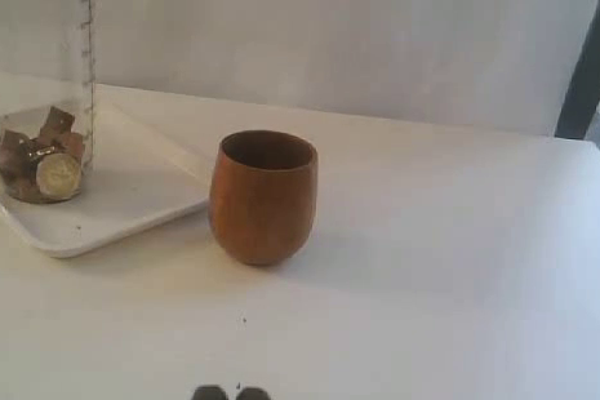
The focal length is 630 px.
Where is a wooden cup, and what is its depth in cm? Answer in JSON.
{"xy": [265, 181], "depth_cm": 39.5}
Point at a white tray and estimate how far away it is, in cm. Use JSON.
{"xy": [146, 181], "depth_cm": 53.9}
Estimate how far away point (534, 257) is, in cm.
48.1
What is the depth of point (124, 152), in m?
0.581
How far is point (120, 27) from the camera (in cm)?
70.6
